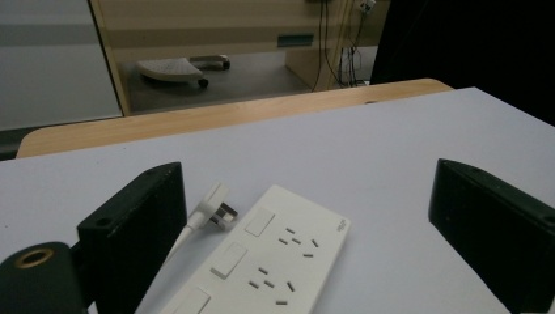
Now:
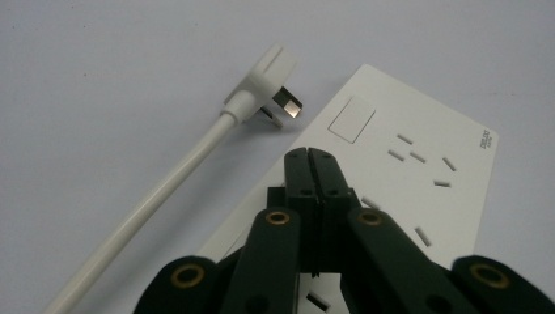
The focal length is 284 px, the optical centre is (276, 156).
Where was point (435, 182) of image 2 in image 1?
[304, 255]
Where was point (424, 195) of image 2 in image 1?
[296, 263]
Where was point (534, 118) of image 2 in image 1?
[395, 203]
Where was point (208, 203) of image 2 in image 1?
[177, 280]
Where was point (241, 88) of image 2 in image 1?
[196, 210]
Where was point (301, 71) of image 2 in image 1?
[240, 188]
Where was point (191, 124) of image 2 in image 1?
hidden
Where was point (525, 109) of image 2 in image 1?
[390, 197]
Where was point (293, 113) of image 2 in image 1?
[229, 220]
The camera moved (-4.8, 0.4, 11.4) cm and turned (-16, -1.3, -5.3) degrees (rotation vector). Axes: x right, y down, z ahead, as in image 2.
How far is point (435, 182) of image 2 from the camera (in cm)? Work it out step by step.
Match in image 1: (304, 255)
Lens distortion: small
Without the rotation = (304, 255) rotated by (16, 1.3, 5.3) degrees = (304, 174)
Shift in x = 304 - 435 = -131 px
Pixels from centre = 304 - 276 = 28 px
Depth = (focal length × move right - pixels from centre × move ahead) / shift = (284 × (-4.8) - 28 × 11.4) / (-131) = (-1363.2 - 319.2) / (-131) = -1682.4 / (-131) = 12.8 cm
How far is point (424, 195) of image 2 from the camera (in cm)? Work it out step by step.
Match in image 1: (296, 263)
Lens distortion: small
Without the rotation = (296, 263) rotated by (16, 1.3, 5.3) degrees = (295, 181)
Shift in x = 295 - 424 = -129 px
Pixels from centre = 295 - 276 = 19 px
Depth = (focal length × move right - pixels from centre × move ahead) / shift = (284 × (-4.8) - 19 × 11.4) / (-129) = (-1363.2 - 216.6) / (-129) = -1579.8 / (-129) = 12.2 cm
